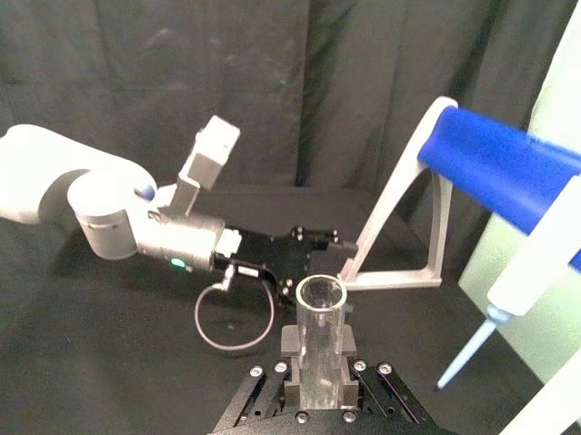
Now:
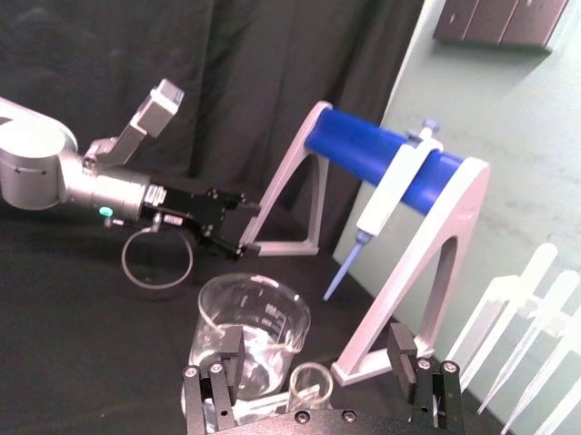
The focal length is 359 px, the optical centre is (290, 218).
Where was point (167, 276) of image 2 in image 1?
[252, 324]
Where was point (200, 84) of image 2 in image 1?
[301, 85]
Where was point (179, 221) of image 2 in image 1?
[255, 272]
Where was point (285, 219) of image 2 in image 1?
[401, 233]
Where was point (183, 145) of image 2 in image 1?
[287, 153]
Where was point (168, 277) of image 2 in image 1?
[252, 327]
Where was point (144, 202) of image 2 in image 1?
[215, 252]
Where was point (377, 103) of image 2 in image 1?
[532, 73]
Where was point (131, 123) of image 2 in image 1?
[180, 175]
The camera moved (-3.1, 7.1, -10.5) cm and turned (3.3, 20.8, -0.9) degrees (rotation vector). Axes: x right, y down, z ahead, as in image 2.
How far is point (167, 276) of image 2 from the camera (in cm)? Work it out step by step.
Same point in image 1: (252, 324)
Lens distortion: small
With the camera's turn undone = (252, 324) rotated by (-3.3, -20.8, 0.9) degrees = (104, 359)
Disparity in y = 359 - 276 = 83 px
Pixels from centre = 359 - 218 = 141 px
Depth = (focal length * move down - pixels from centre * move ahead) / disparity = (359 * 7.1 - 141 * (-10.5)) / 83 = (2548.9 - (-1480.5)) / 83 = 4029.4 / 83 = 48.5 cm
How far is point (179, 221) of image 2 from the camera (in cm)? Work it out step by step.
Same point in image 1: (255, 272)
Lens distortion: small
With the camera's turn undone = (255, 272) rotated by (-3.3, -20.8, 0.9) degrees = (110, 299)
Disparity in y = 299 - 221 = 78 px
Pixels from centre = 299 - 218 = 81 px
Depth = (focal length * move down - pixels from centre * move ahead) / disparity = (359 * 7.1 - 81 * (-10.5)) / 78 = (2548.9 - (-850.5)) / 78 = 3399.4 / 78 = 43.6 cm
